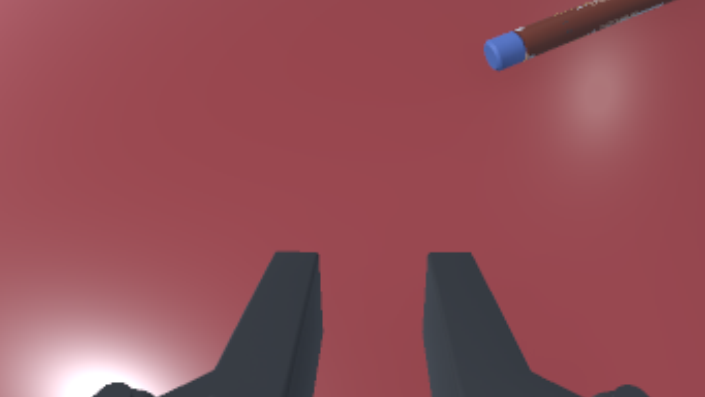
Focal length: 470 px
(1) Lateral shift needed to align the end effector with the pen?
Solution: 7.2 centimeters right, approximately.
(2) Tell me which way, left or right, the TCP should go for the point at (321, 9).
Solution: Left.
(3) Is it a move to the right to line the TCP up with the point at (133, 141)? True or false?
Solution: False.
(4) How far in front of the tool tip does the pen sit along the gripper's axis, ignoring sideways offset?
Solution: The pen is 6.7 centimeters ahead.
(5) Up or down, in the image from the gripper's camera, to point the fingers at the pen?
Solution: Direction: up.
